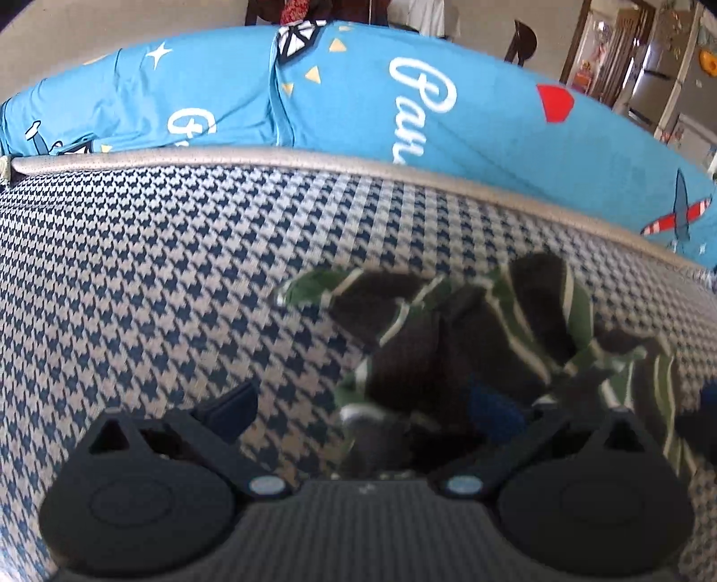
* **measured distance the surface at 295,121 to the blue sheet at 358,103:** 79 millimeters
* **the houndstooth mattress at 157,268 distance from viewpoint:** 252 millimeters
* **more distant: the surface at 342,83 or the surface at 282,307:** the surface at 342,83
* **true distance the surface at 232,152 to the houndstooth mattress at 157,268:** 194 millimeters
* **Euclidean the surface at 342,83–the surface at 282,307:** 274 millimeters
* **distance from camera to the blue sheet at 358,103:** 338 millimeters
